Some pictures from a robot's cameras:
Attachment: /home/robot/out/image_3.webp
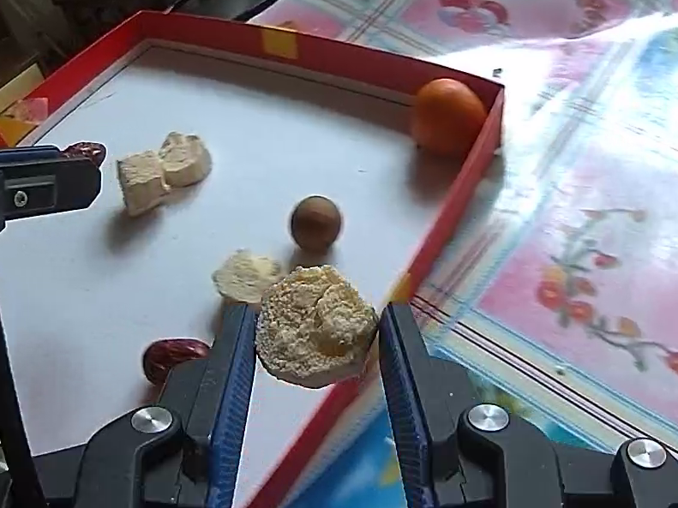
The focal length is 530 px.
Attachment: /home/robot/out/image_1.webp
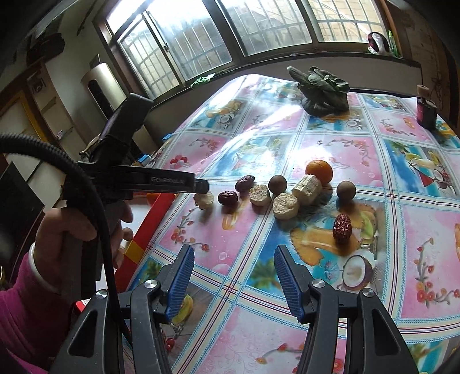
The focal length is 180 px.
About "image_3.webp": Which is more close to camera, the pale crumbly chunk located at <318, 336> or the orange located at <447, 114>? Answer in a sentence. The pale crumbly chunk is closer.
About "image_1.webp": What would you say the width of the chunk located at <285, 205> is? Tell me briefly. Probably around 2.9 centimeters.
